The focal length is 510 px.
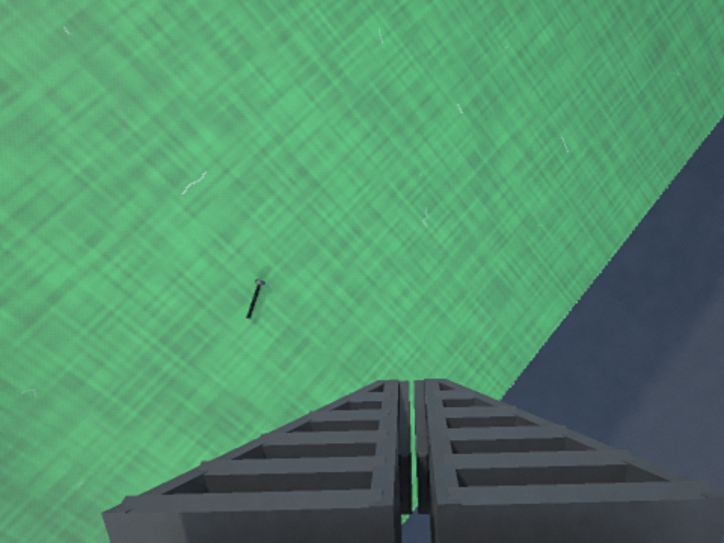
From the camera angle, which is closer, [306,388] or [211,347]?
[211,347]

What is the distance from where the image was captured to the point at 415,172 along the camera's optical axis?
1.075 feet

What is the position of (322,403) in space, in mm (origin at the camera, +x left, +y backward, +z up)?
(24, -320, -82)

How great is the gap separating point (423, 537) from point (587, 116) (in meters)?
0.660

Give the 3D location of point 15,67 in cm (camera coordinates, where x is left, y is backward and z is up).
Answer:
(16.2, -25.5, 9.6)

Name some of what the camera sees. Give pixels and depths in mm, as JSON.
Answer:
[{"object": "bolt", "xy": [255, 296], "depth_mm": 297}]

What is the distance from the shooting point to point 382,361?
1.088 feet

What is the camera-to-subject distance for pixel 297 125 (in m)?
0.300

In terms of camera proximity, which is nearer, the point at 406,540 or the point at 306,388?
the point at 306,388

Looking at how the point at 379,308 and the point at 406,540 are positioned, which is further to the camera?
the point at 406,540

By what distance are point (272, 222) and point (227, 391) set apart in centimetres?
10.0

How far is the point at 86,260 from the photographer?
0.271 meters

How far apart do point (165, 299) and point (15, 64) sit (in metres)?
0.130

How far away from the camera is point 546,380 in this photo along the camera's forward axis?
81.7cm

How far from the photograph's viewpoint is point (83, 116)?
0.265 meters

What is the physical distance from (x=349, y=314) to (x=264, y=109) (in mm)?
130

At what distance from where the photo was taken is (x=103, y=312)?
0.276 meters

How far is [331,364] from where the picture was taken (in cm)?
32.0
